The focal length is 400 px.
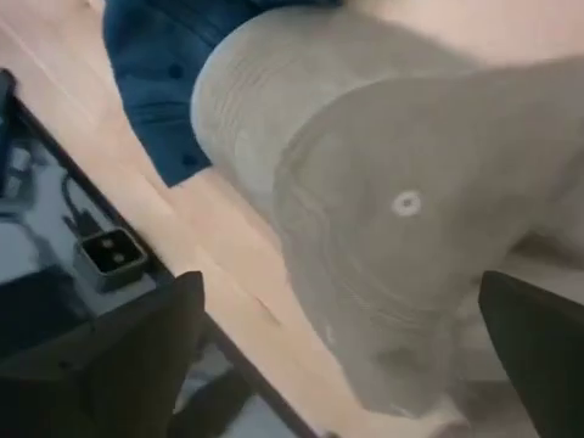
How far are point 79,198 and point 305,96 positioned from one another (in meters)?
0.318

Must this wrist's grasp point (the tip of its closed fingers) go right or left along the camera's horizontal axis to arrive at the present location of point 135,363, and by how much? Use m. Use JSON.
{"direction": "left", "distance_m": 0.044}

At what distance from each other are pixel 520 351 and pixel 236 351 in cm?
28.9

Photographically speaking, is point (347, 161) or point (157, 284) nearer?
point (347, 161)

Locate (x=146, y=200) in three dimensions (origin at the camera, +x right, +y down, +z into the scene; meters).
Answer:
(-0.132, -0.017, 0.365)

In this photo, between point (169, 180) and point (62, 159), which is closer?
point (169, 180)

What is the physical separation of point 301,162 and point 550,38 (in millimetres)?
126

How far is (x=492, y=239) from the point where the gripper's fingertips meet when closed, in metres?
0.091

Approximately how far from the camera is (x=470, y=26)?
0.621 feet

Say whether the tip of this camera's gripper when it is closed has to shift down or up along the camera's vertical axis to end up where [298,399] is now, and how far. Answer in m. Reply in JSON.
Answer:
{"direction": "down", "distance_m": 0.126}

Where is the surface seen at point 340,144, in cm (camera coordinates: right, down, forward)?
(2.2, -3.4, 17.8)

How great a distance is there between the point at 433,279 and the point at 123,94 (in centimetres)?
21.1

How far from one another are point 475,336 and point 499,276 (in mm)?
100

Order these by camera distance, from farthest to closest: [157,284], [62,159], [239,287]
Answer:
[62,159]
[157,284]
[239,287]

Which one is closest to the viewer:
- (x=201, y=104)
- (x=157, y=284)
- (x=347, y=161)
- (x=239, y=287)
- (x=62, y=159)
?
(x=347, y=161)

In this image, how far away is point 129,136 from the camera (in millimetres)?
357

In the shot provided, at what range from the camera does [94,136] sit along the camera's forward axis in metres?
0.388

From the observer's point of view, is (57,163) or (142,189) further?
(57,163)

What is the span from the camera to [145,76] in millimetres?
247

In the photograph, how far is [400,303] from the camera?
6.76 inches

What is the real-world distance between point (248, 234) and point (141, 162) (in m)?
0.129

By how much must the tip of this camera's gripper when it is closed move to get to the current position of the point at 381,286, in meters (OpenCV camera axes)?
(0.025, 0.011, 0.064)

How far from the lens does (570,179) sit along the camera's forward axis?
0.173m

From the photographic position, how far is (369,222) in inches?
6.73

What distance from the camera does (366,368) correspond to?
188 mm

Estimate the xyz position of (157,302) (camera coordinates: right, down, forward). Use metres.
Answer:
(-0.028, 0.017, 0.083)

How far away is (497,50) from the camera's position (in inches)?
7.29
